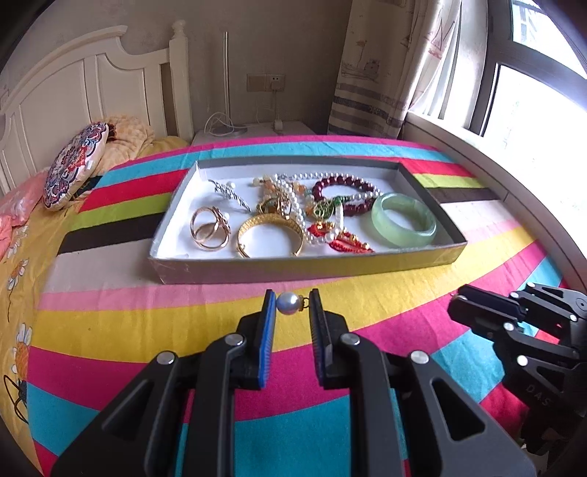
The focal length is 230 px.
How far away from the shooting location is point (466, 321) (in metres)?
0.111

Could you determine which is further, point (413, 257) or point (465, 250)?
point (465, 250)

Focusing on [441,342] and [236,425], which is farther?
[441,342]

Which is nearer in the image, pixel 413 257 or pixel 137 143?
pixel 413 257

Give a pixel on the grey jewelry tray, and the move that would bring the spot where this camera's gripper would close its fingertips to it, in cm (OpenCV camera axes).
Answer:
(293, 269), offset (0.1, -1.4, 3.9)

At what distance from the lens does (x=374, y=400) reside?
0.164ft

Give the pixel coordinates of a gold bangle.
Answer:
(269, 232)

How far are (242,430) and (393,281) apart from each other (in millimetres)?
166

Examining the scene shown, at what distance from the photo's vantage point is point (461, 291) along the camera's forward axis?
132mm

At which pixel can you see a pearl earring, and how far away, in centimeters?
(287, 303), 12.0 centimeters

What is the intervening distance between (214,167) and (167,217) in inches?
4.61

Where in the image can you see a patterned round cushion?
[75,165]

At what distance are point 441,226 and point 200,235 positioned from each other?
0.854 ft

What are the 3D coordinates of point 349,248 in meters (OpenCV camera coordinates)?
(0.051, 0.006, 0.198)

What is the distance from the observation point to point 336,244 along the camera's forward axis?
0.637 ft

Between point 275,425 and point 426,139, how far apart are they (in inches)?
28.94

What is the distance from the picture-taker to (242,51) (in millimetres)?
705

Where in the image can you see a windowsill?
[514, 183]

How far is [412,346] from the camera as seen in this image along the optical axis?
0.464ft

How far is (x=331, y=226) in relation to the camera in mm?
220

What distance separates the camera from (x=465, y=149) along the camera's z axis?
16.64 inches

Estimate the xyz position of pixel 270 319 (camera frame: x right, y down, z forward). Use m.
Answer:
(-0.010, 0.035, 0.097)

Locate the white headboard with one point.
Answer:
[91,92]
